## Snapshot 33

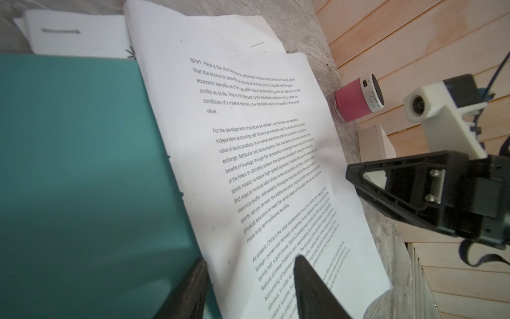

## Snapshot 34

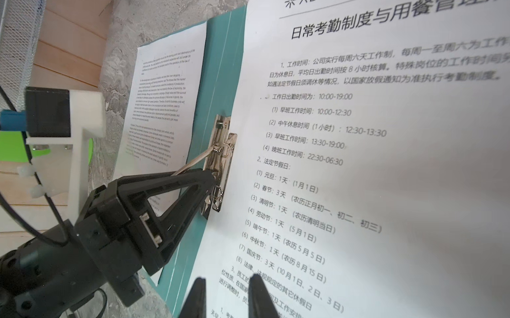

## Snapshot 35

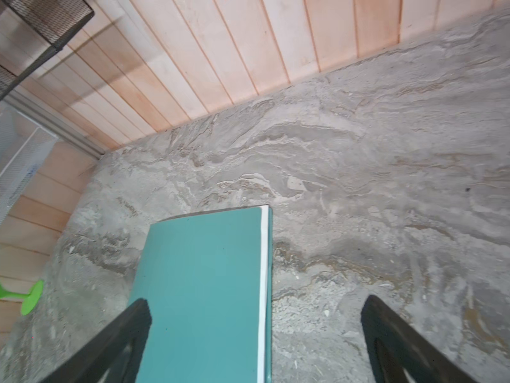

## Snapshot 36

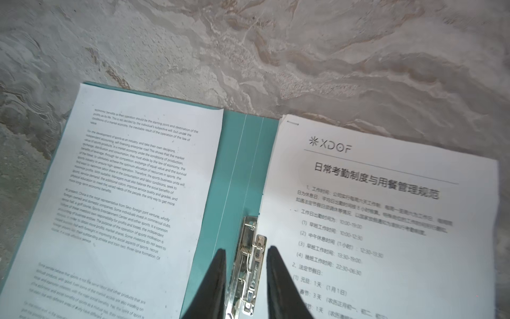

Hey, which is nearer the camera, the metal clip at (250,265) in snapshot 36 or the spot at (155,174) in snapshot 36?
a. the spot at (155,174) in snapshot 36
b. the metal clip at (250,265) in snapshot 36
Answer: b
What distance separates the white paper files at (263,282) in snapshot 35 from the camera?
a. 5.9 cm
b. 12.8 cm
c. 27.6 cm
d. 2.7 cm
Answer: c
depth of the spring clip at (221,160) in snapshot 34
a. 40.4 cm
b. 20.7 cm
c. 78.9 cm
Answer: b
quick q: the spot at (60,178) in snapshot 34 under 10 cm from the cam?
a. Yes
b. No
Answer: b
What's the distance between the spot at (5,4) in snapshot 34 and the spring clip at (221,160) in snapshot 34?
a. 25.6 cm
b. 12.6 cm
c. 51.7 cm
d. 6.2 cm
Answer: c
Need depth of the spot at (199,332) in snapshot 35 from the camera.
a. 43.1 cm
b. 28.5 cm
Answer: b
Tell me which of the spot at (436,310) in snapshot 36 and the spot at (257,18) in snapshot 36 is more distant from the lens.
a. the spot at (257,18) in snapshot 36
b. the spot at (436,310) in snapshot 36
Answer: a
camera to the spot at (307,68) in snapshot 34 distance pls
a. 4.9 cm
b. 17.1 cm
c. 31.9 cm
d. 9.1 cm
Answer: b
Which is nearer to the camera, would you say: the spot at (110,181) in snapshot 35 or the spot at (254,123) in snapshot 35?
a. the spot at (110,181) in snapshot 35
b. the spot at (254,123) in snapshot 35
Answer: b
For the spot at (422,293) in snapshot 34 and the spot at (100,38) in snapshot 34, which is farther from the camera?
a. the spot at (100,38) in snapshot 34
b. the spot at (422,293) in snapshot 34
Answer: a
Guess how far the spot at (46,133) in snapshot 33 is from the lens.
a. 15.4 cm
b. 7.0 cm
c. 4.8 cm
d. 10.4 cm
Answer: b
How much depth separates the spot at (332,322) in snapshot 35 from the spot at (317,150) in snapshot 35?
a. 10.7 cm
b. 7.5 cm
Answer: a
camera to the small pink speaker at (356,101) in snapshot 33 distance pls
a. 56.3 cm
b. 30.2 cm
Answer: b
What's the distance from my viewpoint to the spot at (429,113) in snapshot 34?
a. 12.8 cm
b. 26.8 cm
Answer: a
